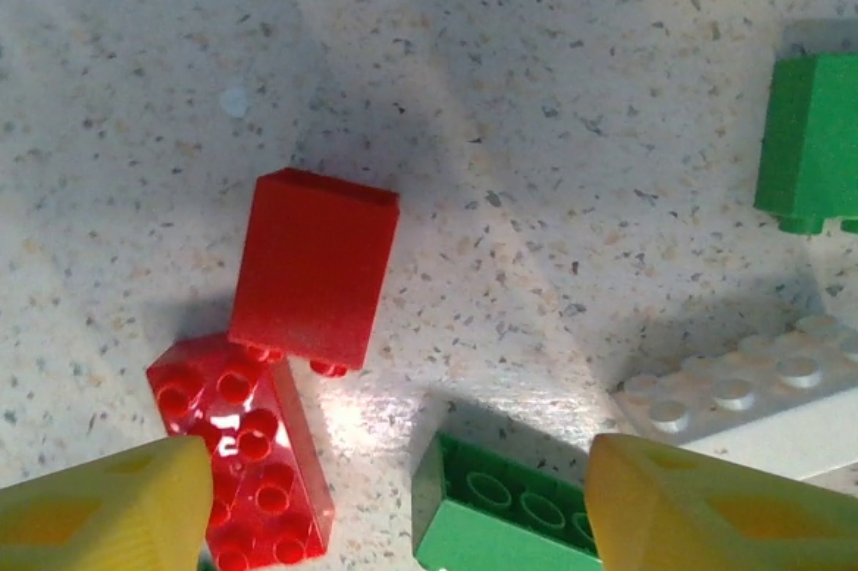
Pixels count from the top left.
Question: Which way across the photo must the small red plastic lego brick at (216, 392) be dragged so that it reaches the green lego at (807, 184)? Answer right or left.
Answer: Right.

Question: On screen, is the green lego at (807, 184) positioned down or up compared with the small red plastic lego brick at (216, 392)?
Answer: Up.

